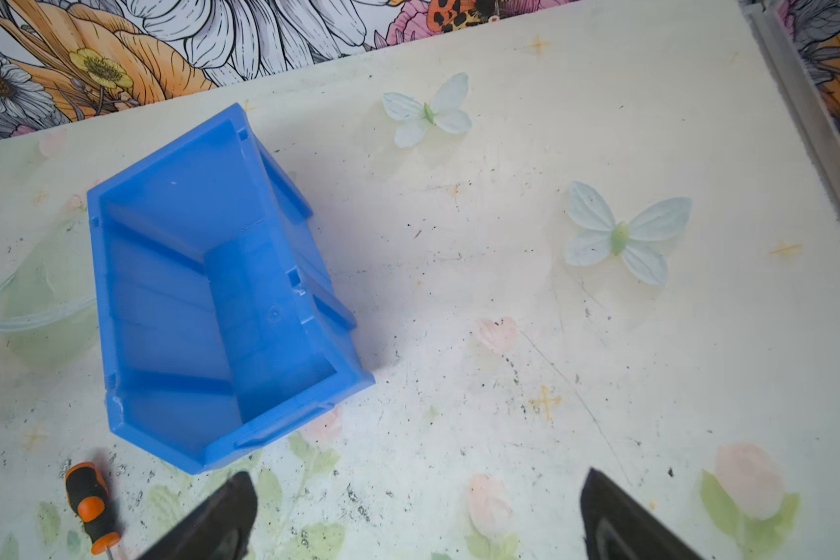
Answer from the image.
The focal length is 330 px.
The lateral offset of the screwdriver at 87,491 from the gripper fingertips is 12.1 inches to the left.
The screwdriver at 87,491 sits 12.2 inches from the camera.
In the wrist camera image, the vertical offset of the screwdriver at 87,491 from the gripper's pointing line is 7.9 inches down.
